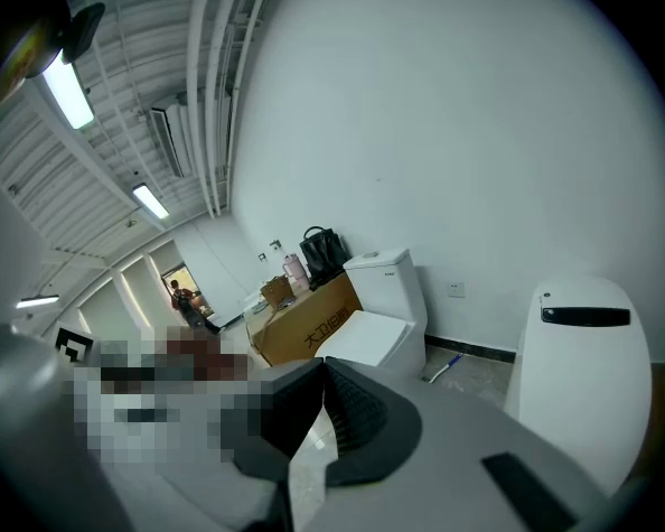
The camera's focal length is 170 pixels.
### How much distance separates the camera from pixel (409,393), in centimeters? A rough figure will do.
The depth is 6 centimeters.

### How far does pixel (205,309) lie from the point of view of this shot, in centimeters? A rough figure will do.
331 centimeters from the camera.

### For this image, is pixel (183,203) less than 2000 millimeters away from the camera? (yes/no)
no

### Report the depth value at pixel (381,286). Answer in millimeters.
Maybe 784 millimeters.

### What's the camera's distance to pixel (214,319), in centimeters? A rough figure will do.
About 337 centimeters.

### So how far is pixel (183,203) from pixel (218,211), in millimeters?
816 millimeters or so.

